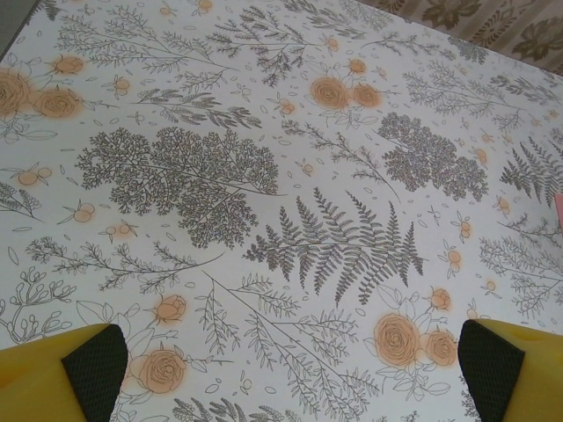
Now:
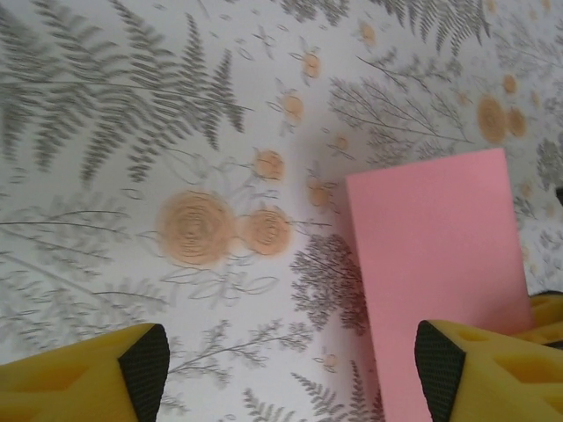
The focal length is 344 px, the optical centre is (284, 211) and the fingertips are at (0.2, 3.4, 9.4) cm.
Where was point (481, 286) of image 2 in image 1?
out of view
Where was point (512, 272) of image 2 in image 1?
out of view
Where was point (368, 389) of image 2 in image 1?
out of view
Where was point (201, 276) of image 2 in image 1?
[400, 374]
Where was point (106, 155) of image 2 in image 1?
[347, 286]
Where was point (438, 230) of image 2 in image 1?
out of view
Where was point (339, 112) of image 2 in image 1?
[487, 263]
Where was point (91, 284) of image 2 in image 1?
[337, 368]
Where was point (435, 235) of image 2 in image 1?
out of view
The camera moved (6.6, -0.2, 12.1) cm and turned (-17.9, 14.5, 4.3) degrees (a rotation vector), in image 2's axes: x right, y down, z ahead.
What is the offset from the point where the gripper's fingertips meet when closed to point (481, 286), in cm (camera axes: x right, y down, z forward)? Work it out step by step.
Match in image 1: out of view, so can't triangulate
Depth: about 17.3 cm
Right of the camera = (x - centre x) * depth / focal length = (481 - 284) * 17.3 / 344 = 9.9 cm
Down from the camera = (y - centre y) * depth / focal length = (286 - 211) * 17.3 / 344 = 3.8 cm
Offset = (right, down, depth) - fingertips = (9.9, 3.8, 17.3) - (0.2, 3.4, 9.4) = (9.7, 0.4, 7.9) cm
If I closed now, would that point be between the fingertips? no
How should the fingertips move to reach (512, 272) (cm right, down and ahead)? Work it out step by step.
Match in image 1: out of view, so can't triangulate
Depth: about 17.2 cm
Right of the camera: about 11.6 cm
Down from the camera: about 3.1 cm
Offset = (right, down, depth) - fingertips = (11.6, 3.1, 17.2) - (0.2, 3.4, 9.4) = (11.4, -0.3, 7.8) cm
If I closed now, would that point be between the fingertips? no
